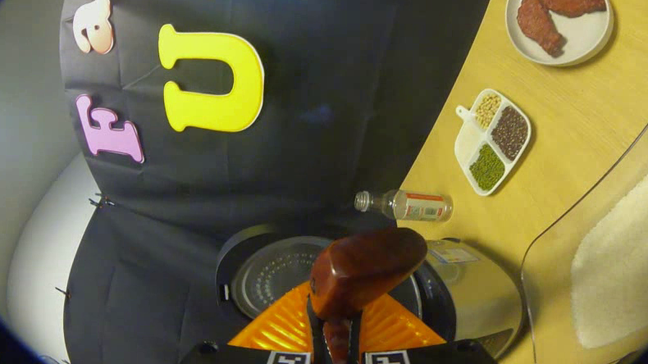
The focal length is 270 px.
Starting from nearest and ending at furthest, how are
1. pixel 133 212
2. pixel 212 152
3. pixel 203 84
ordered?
1. pixel 203 84
2. pixel 212 152
3. pixel 133 212

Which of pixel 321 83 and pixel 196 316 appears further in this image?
pixel 196 316

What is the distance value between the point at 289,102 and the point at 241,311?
0.518 m

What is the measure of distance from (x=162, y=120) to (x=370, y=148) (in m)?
0.625

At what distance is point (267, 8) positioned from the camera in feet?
1.406

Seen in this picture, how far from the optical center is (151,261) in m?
1.049

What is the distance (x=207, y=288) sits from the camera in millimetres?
1052

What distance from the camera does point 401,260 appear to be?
0.077m

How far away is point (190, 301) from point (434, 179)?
1232mm

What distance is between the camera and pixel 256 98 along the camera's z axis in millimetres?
591

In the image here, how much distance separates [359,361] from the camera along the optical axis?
68mm

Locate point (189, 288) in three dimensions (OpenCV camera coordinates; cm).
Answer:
(-65.0, 59.1, 105.4)

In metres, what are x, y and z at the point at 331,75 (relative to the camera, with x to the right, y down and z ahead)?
(0.016, -0.270, 0.547)

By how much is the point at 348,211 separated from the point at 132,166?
0.825 m

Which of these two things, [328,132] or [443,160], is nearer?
[443,160]

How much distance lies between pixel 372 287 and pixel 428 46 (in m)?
0.570

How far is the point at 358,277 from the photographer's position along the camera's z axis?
7.4 cm

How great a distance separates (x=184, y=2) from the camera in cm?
40.6

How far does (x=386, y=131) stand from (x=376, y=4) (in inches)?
14.12

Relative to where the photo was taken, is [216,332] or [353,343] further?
[216,332]

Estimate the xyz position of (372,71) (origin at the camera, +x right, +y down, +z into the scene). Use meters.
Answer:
(0.107, -0.277, 0.529)

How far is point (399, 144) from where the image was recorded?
26.64 inches

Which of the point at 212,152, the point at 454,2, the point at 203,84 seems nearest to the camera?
the point at 454,2
